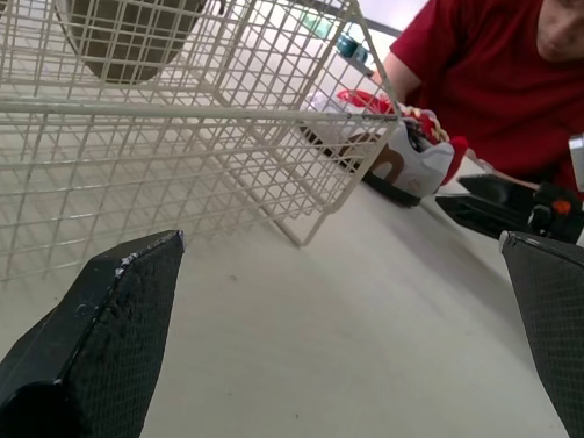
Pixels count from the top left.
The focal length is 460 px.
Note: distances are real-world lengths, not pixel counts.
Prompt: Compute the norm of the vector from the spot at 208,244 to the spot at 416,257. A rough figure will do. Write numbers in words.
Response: Nineteen centimetres.

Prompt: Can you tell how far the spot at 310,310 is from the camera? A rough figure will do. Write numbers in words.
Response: Twenty-seven centimetres.

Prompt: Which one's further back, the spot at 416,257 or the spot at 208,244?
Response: The spot at 416,257.

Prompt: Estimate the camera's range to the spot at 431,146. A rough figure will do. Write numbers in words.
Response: Forty-four centimetres.

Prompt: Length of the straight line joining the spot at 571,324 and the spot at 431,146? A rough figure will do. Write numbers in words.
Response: Thirty-eight centimetres.

